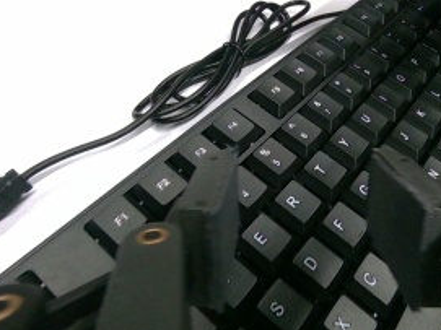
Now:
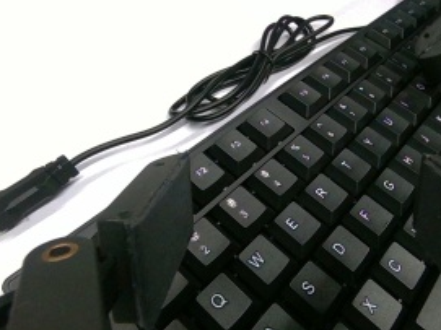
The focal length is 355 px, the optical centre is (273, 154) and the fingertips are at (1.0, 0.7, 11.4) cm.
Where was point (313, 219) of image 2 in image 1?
[284, 231]
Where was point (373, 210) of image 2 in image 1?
[348, 219]
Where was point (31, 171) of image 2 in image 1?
out of view
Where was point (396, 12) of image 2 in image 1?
out of view
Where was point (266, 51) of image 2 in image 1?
[236, 42]
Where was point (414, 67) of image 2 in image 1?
[394, 56]
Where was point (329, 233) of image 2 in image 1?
[300, 246]
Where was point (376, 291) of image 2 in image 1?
[350, 308]
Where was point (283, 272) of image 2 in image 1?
[252, 292]
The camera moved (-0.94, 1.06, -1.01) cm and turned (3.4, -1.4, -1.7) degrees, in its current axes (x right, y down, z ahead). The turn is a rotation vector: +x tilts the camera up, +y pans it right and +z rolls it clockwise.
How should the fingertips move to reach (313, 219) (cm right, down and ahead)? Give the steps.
In image 1: (284, 231)
Lens distortion: small
Corrected for the turn = (284, 231) rotated by (-3.4, 1.4, 1.7) degrees = (290, 254)
Shift in y = 254 - 219 = 35 px
Pixels from centre = 254 - 154 = 100 px
Depth = (focal length * move down - pixels from centre * move ahead) / shift = (355 * 1.06 - 100 * (-1.01)) / 35 = (376.3 - (-101)) / 35 = 477.3 / 35 = 13.6 cm
Right of the camera = (x - centre x) * depth / focal length = (313 - 273) * 13.6 / 355 = 1.5 cm
Down from the camera = (y - centre y) * depth / focal length = (219 - 154) * 13.6 / 355 = 2.5 cm
Offset = (right, down, depth) - fingertips = (1.5, 2.5, 13.6) - (1.0, 0.7, 11.4) = (0.5, 1.8, 2.2) cm
If I closed now, would that point be between the fingertips? no
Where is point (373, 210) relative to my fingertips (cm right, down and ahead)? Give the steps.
In image 1: (348, 219)
Lens distortion: small
Corrected for the turn = (348, 219) rotated by (-3.4, 1.4, 1.7) degrees = (356, 244)
Shift in y = 244 - 210 = 34 px
Pixels from centre = 244 - 154 = 90 px
Depth = (focal length * move down - pixels from centre * move ahead) / shift = (355 * 1.06 - 90 * (-1.01)) / 34 = (376.3 - (-90.9)) / 34 = 467.2 / 34 = 13.7 cm
Right of the camera = (x - centre x) * depth / focal length = (373 - 273) * 13.7 / 355 = 3.9 cm
Down from the camera = (y - centre y) * depth / focal length = (210 - 154) * 13.7 / 355 = 2.2 cm
Offset = (right, down, depth) - fingertips = (3.9, 2.2, 13.7) - (1.0, 0.7, 11.4) = (2.9, 1.5, 2.3) cm
If I closed now, would that point be between the fingertips? no
